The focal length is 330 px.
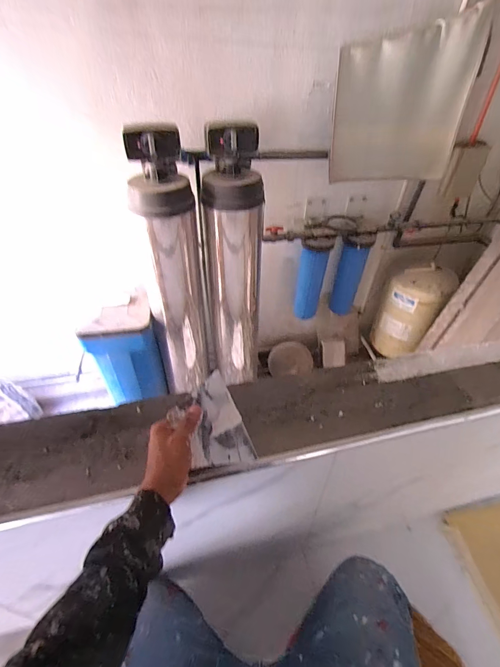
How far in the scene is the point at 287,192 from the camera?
195.8cm

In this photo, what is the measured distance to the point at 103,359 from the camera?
1806 millimetres

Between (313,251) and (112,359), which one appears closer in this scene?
(112,359)

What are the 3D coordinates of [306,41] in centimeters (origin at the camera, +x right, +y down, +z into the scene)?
(25.5, -131.7, 150.9)

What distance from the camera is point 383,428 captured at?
1.803 feet

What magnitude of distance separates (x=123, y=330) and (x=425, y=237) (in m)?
2.04

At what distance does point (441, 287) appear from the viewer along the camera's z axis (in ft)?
6.66

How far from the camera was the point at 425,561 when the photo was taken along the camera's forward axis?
33.72 inches

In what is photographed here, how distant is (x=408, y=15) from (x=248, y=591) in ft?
7.37

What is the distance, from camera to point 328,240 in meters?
2.01

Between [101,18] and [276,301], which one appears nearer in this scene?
[101,18]

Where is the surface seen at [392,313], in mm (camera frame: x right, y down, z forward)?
(976, -138, 2298)

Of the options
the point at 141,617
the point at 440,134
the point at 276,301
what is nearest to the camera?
the point at 141,617

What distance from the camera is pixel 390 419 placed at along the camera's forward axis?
0.56m

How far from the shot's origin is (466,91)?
157.0cm

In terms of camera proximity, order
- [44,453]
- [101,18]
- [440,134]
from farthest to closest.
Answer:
[440,134] → [101,18] → [44,453]

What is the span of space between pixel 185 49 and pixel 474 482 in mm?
1907

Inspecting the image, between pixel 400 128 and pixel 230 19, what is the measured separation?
0.90 m

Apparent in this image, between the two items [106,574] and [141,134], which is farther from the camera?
[141,134]

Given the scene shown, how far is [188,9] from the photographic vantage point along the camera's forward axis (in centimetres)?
138.0

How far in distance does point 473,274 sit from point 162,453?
2.05 meters

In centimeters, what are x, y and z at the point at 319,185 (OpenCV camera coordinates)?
(40.5, -86.6, 195.7)

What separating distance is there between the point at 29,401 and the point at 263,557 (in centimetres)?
221.1
